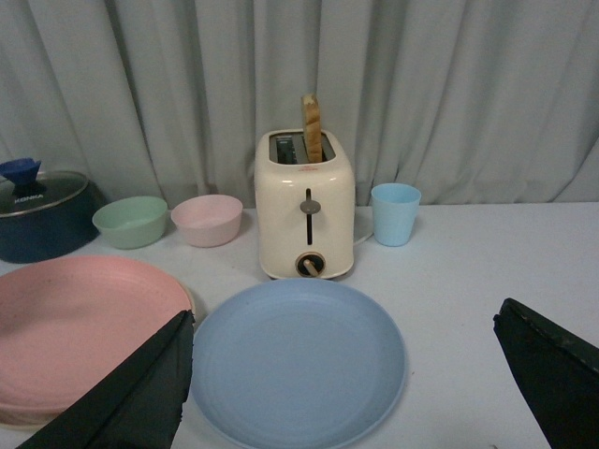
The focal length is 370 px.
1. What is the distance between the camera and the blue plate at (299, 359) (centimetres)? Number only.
41.0
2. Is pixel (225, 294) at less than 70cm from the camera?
Yes
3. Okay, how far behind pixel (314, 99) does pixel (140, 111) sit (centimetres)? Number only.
11.7
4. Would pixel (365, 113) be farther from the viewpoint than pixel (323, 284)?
Yes
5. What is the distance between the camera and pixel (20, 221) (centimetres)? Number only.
55.1
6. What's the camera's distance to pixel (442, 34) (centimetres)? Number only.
53.9
